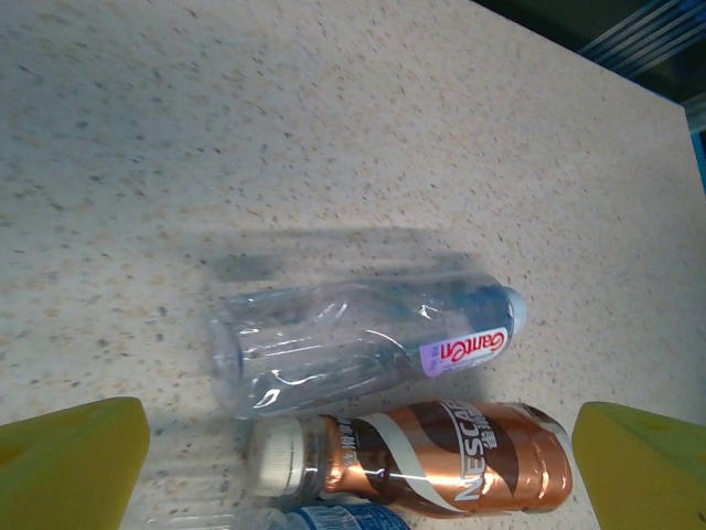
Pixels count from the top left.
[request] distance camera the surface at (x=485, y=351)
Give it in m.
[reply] Roughly 0.226 m.
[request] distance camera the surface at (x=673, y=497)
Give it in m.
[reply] Roughly 0.066 m.
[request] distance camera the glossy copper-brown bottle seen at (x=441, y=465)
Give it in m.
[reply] Roughly 0.192 m.
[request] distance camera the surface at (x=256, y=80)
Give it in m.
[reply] Roughly 0.244 m.
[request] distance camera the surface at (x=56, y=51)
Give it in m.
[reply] Roughly 0.192 m.
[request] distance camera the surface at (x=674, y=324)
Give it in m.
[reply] Roughly 0.448 m.
